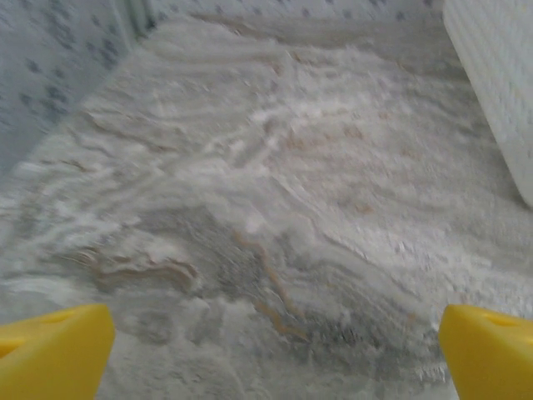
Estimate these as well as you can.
Prompt: left or right of the jaws: the white perforated plastic basket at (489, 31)
Options: right | left
Response: right

Prompt: The white perforated plastic basket - up or down from the gripper's centerline in the wrist image?
Options: up | down
Response: up

Prompt: Teleop check — nudging the hand 10 centimetres forward, would it still be short of the white perforated plastic basket?
Options: No | Yes
Response: Yes

